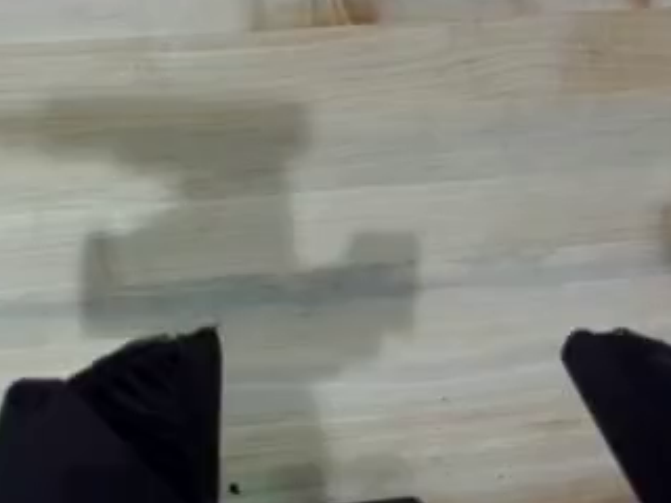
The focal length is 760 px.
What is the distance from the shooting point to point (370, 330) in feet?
1.538

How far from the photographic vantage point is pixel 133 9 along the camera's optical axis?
41.6 centimetres

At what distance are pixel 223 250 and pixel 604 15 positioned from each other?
26.3 cm

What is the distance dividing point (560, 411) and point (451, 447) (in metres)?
0.073

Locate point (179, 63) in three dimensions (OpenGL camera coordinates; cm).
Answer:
(-8.8, 10.5, -42.5)

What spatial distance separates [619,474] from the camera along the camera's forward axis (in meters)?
0.519

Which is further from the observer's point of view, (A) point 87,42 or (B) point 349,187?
(B) point 349,187

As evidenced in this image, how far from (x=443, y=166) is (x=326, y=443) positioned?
0.595ft

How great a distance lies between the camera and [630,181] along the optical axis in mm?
500

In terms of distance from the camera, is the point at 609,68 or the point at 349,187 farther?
the point at 609,68

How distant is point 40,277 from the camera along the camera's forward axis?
41.7 cm

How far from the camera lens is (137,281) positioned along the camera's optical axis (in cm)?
43.1

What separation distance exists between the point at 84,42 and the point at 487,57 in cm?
23.1

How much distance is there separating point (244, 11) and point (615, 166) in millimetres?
242

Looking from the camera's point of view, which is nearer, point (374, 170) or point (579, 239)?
point (374, 170)

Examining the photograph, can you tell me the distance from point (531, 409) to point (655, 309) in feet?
0.327

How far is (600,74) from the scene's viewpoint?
1.601ft

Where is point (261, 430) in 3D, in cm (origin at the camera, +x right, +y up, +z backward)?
(-4.5, -10.9, -45.8)

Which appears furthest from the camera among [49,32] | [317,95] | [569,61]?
[569,61]

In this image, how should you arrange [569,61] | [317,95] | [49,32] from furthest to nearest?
[569,61] > [317,95] > [49,32]

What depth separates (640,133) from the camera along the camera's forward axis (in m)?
0.498

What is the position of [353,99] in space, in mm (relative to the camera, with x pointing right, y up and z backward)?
(9, 87, -452)

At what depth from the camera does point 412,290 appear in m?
0.473
